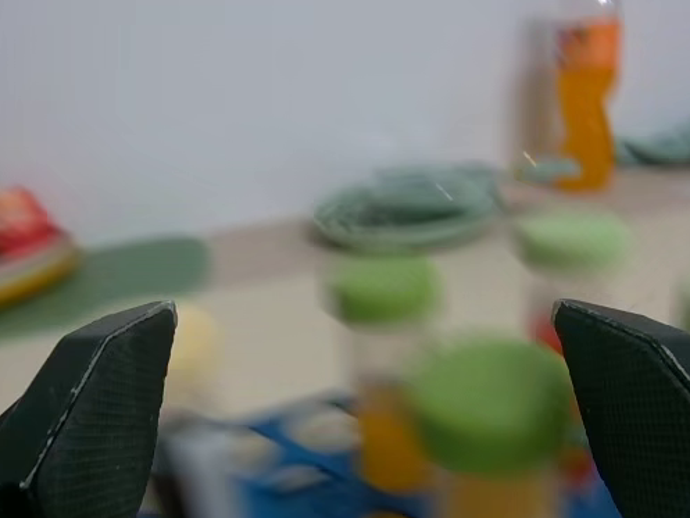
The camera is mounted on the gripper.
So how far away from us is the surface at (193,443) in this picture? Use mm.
It's roughly 151 millimetres from the lens.
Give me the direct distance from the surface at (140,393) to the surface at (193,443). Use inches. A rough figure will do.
Best guess: 3 inches.
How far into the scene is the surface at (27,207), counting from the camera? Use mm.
It's 527 millimetres away.
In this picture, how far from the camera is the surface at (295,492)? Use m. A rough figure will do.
Looks like 0.18 metres.
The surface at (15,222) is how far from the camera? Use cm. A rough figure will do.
51 centimetres, roughly.
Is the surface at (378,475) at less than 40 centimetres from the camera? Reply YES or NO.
YES
